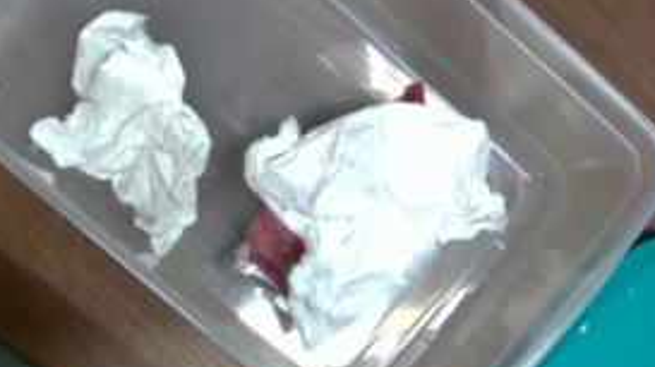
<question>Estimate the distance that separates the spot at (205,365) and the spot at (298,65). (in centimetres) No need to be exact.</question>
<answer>17 centimetres.</answer>
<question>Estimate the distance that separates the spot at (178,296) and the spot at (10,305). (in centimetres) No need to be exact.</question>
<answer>10 centimetres.</answer>
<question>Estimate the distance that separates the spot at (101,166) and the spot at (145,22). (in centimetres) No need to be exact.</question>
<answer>8 centimetres.</answer>
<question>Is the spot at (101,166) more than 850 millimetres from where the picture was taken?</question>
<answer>No.</answer>
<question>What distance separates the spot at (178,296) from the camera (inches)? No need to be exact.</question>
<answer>14 inches.</answer>
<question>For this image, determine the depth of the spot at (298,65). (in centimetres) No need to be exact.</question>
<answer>43 centimetres.</answer>
